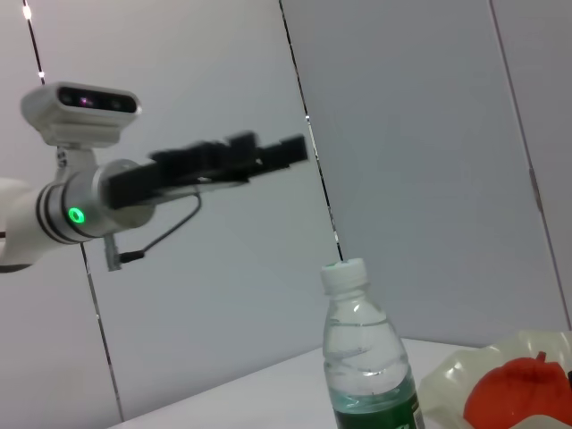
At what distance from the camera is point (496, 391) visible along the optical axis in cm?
40.1

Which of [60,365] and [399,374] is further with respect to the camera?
[60,365]

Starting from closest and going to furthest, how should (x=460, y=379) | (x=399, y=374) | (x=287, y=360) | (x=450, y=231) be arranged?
(x=399, y=374) → (x=460, y=379) → (x=450, y=231) → (x=287, y=360)

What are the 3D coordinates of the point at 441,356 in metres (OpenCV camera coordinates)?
(0.194, 0.182, 0.704)

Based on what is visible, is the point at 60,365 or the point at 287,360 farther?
the point at 287,360

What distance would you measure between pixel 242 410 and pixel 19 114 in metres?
0.503

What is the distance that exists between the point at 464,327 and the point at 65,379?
547 millimetres

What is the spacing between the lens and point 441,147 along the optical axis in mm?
686

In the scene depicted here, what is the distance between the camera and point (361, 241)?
0.873m

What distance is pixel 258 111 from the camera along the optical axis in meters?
0.895

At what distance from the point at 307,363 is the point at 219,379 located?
0.139 metres

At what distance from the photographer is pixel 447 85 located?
658mm

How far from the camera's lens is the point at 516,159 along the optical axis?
598mm

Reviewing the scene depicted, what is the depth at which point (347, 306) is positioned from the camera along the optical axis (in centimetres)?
36.8

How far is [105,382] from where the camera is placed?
0.775m

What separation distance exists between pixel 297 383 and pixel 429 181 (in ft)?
1.062

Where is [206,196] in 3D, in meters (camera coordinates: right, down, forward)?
(-0.135, -0.031, 0.850)

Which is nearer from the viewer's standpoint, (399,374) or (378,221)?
(399,374)

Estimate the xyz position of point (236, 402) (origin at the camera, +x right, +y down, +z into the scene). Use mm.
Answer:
(-73, 246, 715)

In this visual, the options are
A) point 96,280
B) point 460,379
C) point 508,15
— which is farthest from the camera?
point 96,280

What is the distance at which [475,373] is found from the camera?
491mm

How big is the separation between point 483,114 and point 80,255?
22.37 inches

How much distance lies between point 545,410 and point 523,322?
28.8cm
